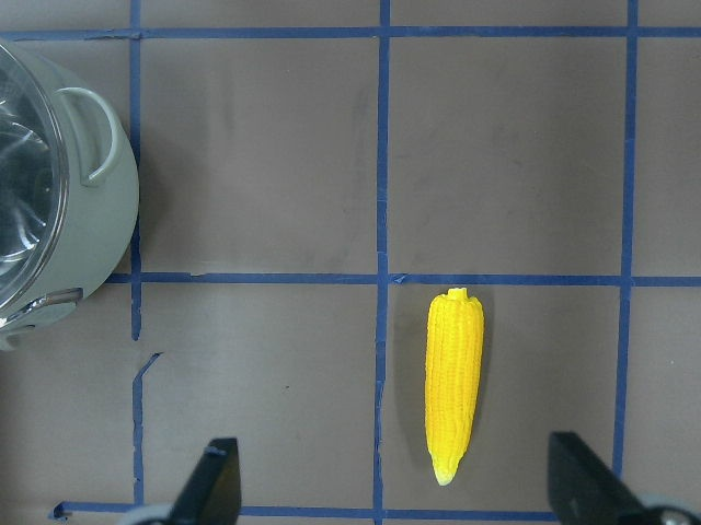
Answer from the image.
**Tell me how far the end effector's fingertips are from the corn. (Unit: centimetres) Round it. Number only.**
31

